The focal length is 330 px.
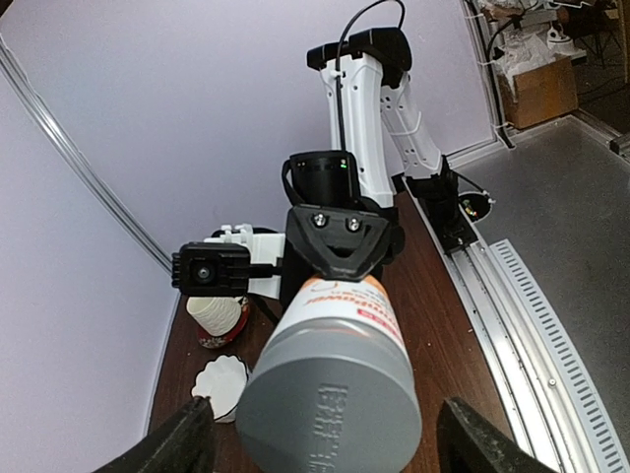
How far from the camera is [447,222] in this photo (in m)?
0.631

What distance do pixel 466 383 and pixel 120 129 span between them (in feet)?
2.960

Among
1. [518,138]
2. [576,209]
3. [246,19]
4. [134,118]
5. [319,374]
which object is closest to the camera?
[319,374]

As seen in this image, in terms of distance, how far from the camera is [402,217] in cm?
72.5

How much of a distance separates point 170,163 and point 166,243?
0.276 metres

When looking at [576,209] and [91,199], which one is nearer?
[576,209]

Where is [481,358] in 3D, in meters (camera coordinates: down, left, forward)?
(0.163, -0.231, 0.430)

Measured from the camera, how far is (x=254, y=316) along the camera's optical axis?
711 millimetres

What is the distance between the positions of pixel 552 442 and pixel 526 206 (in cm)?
44.3

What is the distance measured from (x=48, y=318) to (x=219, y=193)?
20.58 inches

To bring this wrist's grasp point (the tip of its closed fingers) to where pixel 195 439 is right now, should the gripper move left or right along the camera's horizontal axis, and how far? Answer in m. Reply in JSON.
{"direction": "left", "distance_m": 0.038}

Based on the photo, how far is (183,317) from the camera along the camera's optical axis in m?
0.828

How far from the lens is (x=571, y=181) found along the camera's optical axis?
553mm

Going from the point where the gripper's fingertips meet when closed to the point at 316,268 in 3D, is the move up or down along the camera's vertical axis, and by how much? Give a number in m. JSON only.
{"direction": "up", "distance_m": 0.042}

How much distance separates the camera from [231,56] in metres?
0.614

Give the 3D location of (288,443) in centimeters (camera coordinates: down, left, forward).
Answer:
(5.4, 1.0, 8.0)

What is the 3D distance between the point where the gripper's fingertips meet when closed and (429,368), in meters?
0.418

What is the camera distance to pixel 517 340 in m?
0.417

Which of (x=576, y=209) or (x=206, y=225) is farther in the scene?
(x=206, y=225)

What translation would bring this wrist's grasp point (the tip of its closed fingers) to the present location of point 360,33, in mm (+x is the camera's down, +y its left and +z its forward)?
(-288, -40, 221)

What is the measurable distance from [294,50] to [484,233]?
0.537 meters

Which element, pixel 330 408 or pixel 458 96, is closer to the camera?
pixel 330 408

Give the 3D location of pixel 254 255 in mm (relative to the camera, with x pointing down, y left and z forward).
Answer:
(6, 50, 236)

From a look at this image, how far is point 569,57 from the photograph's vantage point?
0.603 meters

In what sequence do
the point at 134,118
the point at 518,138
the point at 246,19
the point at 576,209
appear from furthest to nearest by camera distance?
the point at 518,138 > the point at 134,118 > the point at 246,19 > the point at 576,209

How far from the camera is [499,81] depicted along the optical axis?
0.659 metres

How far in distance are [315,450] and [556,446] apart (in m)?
0.407
